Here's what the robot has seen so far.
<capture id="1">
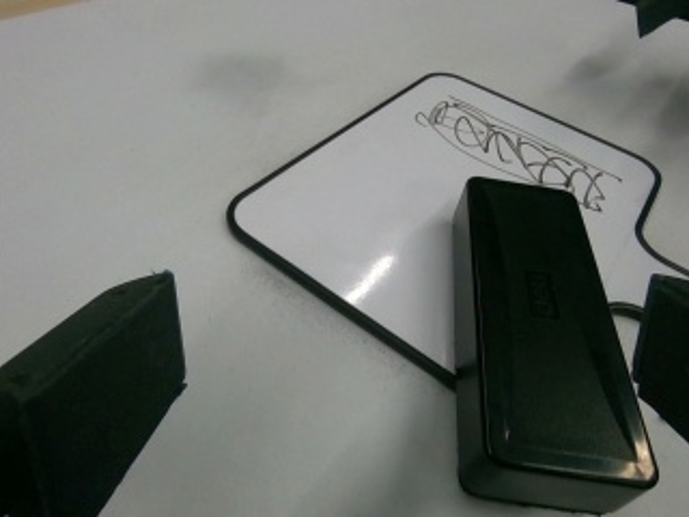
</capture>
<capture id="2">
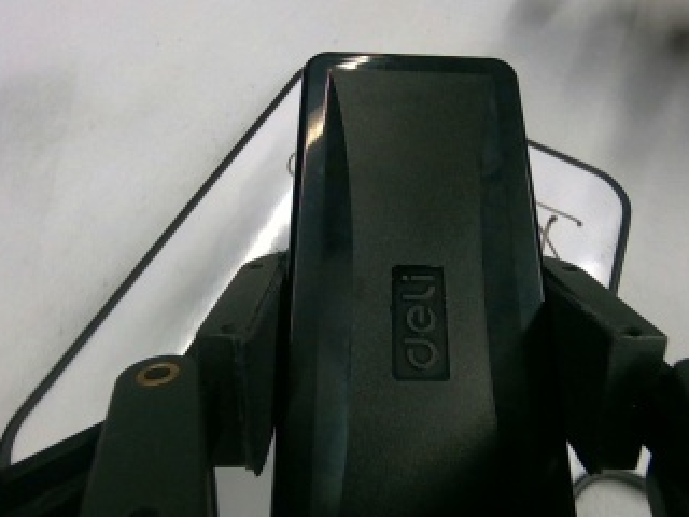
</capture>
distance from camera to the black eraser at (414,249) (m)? About 0.080 m from the camera.
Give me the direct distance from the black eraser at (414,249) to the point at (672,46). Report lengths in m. It comes to 0.282 m.
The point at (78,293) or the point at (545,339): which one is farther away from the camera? My answer is the point at (78,293).
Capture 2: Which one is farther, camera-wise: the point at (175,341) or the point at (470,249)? The point at (175,341) is the farther one.
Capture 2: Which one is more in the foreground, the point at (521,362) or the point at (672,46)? It's the point at (521,362).
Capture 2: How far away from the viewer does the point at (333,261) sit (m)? Somewhere near 0.079 m.
